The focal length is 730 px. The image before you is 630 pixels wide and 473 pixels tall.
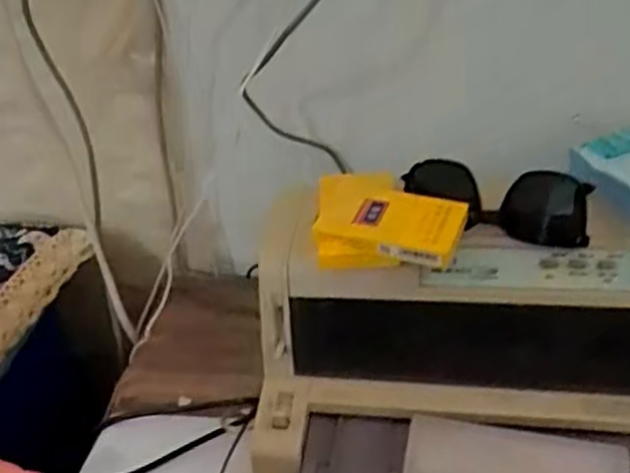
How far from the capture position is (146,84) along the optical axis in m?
0.725

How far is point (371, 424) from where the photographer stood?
577 mm

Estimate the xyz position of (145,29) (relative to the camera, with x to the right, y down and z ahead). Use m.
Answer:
(-0.155, -0.189, 0.671)

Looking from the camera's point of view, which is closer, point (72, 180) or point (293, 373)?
point (293, 373)

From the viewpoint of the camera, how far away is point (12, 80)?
746 mm

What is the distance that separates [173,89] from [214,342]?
0.263 meters

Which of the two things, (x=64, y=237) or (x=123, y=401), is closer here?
(x=123, y=401)

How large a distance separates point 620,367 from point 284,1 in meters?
0.369

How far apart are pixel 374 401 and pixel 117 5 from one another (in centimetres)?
41.4

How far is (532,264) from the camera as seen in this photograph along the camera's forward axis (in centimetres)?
53.4

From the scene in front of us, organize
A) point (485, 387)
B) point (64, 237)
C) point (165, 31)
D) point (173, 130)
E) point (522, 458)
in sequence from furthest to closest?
point (64, 237) > point (173, 130) > point (165, 31) > point (485, 387) > point (522, 458)

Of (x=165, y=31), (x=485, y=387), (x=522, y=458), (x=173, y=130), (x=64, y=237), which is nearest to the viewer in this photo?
(x=522, y=458)

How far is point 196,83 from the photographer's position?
0.706 metres

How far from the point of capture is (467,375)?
22.38 inches

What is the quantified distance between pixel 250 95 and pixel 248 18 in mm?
73

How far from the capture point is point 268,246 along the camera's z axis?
2.751 feet

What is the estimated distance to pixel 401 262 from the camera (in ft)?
1.728

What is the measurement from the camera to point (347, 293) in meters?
0.556

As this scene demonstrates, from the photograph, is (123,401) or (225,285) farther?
(225,285)

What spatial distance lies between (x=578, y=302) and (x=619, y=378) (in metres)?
0.073

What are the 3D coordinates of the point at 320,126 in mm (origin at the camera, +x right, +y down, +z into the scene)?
(6, -113, 753)

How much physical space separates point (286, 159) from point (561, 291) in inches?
12.73

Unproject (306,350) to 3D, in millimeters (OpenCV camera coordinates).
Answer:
(-7, 91, 582)
